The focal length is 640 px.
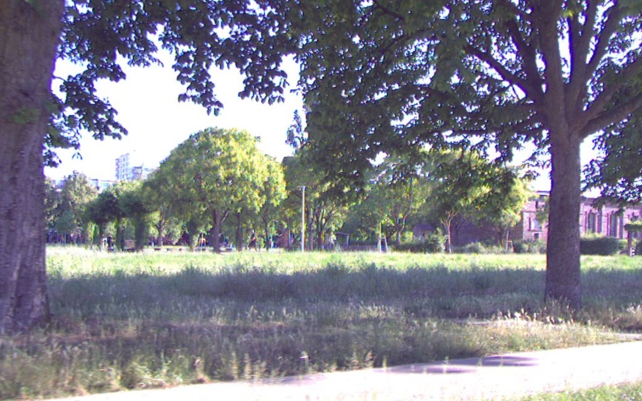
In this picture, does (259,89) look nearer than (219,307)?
No

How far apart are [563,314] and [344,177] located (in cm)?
529

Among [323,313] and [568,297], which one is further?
[568,297]

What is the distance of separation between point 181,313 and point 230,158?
3114 centimetres

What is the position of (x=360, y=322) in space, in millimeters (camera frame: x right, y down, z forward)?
(532, 1649, 9007)

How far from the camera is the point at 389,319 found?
857 cm

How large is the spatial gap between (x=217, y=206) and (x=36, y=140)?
36370 millimetres

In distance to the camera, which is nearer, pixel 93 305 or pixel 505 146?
pixel 93 305

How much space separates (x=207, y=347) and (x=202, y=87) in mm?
4602

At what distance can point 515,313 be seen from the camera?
11.4 metres

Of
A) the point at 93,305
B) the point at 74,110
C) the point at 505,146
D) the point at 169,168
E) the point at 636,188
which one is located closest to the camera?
the point at 93,305

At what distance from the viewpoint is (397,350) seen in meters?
7.69

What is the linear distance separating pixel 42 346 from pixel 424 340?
14.7 ft

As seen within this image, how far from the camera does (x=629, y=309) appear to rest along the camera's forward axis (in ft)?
40.0

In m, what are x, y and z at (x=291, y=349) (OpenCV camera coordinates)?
(-0.35, 1.65, 7.33)

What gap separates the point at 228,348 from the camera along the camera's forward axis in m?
6.80

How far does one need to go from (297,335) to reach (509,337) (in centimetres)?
326

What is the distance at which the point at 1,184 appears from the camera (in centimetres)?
675

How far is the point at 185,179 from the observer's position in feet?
127

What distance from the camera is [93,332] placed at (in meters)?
7.00

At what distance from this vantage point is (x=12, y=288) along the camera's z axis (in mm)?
6844

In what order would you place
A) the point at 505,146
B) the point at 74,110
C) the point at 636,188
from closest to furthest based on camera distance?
the point at 74,110
the point at 505,146
the point at 636,188

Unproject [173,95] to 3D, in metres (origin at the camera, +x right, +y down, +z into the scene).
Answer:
(-2.31, -1.56, 9.93)
